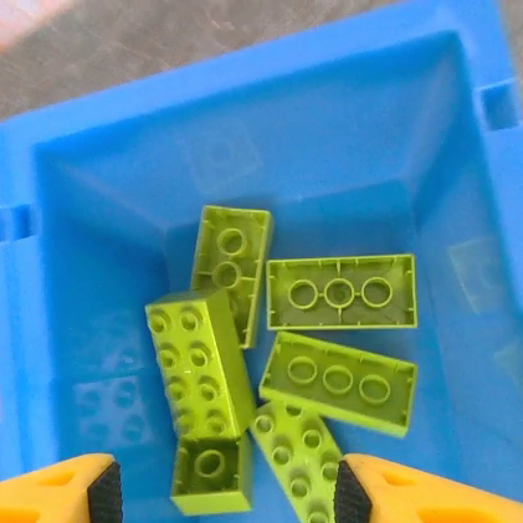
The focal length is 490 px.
Input: If the photo were cut vertically halfway between the green brick located at 347,384 and the olive-green lego located at 200,357, would the olive-green lego located at 200,357 be on the right or left piece?
Output: left
Input: If the photo were flipped vertically, which side would the blue bin located at 374,127 be on, right or left?
Output: right
Input: Imagine showing someone this image flipped left-to-right; which object would they see farther right, the green lego located at 329,292 or the olive-green lego located at 200,357?
Output: the olive-green lego
